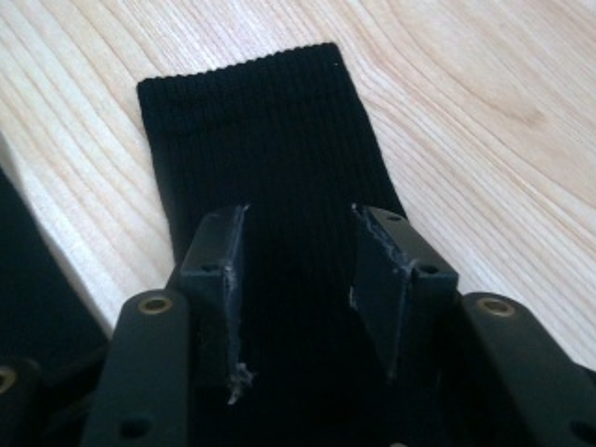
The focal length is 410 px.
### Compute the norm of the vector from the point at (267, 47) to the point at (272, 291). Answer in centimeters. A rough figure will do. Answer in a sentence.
The point at (267, 47) and the point at (272, 291) sit about 9 cm from each other.

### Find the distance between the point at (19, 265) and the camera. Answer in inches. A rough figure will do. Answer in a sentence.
The point at (19, 265) lies at roughly 4 in from the camera.

